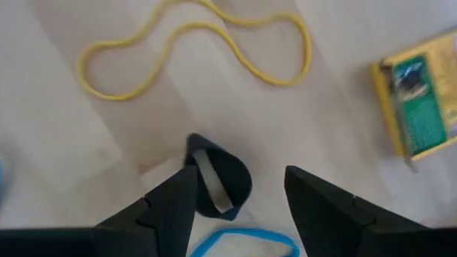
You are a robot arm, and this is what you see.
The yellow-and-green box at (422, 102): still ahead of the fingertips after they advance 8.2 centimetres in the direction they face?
No
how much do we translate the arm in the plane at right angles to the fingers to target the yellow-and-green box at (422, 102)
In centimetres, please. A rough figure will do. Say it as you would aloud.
Right twelve centimetres, up two centimetres
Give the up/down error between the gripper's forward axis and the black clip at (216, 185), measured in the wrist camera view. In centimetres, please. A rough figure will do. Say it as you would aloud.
Down three centimetres
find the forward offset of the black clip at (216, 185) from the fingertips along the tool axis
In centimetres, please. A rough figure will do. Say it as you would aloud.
Four centimetres
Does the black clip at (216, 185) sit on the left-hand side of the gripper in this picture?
Yes
